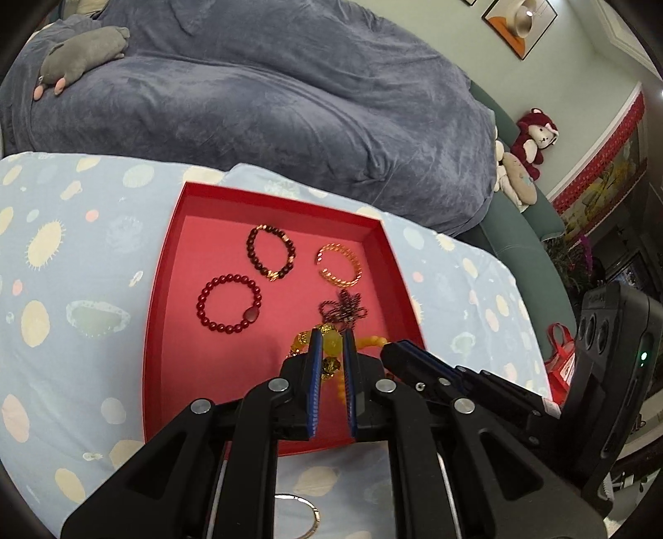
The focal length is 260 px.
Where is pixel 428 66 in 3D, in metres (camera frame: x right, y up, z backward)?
(0.511, 1.077, -0.964)

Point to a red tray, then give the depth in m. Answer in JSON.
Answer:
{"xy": [160, 290], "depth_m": 0.168}

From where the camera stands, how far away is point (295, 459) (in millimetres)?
167

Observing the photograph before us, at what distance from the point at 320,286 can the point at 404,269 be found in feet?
0.480

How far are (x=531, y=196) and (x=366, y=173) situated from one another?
4.622ft

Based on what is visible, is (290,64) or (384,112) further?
(384,112)

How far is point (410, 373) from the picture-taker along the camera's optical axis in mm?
133

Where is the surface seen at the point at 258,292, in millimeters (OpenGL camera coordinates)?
(-72, -22, -240)

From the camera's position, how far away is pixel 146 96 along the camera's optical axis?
0.449 metres

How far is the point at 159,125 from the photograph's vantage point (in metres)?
0.502

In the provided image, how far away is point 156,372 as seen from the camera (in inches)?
5.86

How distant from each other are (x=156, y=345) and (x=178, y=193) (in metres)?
0.193

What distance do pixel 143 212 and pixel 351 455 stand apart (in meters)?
0.333

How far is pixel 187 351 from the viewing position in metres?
0.181

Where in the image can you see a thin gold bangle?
(309,516)

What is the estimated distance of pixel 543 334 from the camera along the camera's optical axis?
692 mm

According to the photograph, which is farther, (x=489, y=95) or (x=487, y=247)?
(x=489, y=95)

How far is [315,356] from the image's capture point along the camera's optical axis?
95 millimetres

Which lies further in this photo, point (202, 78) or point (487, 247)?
point (487, 247)
